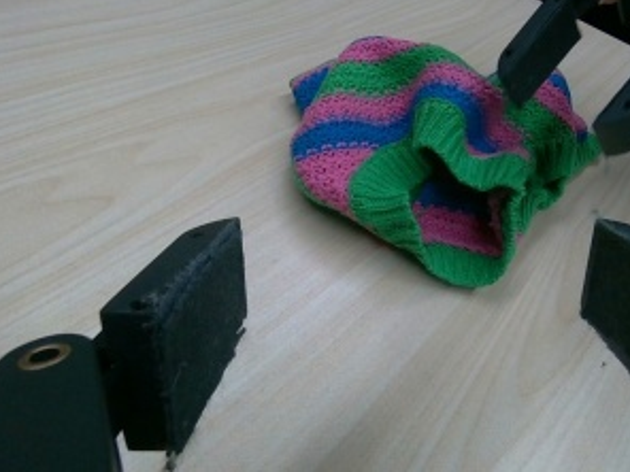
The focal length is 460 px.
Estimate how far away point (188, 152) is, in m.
0.215
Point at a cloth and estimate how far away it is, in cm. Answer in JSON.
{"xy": [403, 143], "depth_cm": 19.8}
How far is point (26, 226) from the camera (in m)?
0.170
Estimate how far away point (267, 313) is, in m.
0.168
